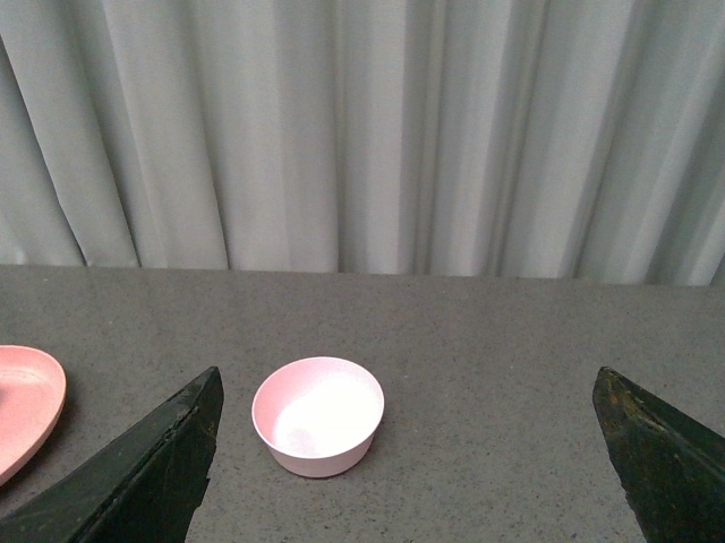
Estimate the camera's range to the spot at (88, 484).
Answer: about 2.6 in
How far does the spot at (139, 263) lie from the point of view of this shot?
Answer: about 28.8 in
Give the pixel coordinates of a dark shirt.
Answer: This photo doesn't show any dark shirt.
Locate the bowl with one point.
Answer: (320, 414)
